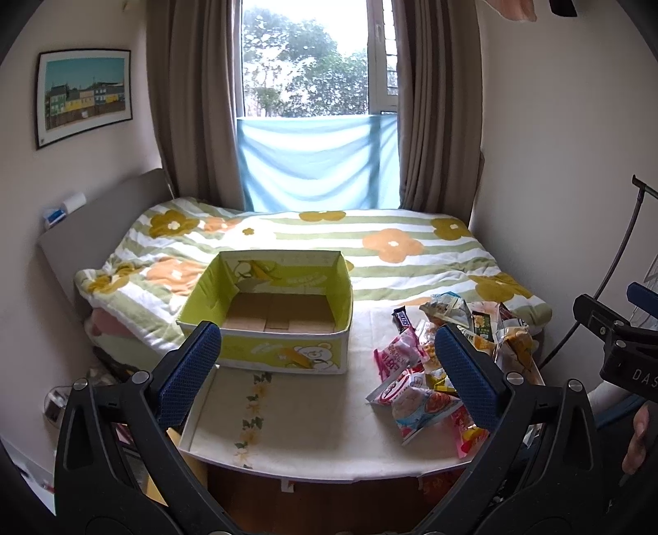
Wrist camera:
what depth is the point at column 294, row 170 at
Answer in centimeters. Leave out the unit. 163.0
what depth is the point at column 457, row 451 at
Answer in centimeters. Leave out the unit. 26.7
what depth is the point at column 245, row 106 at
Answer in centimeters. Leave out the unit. 143.5
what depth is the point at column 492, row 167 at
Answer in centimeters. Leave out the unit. 116.1
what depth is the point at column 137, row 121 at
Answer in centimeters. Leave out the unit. 111.0
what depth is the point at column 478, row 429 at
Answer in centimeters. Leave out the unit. 25.9
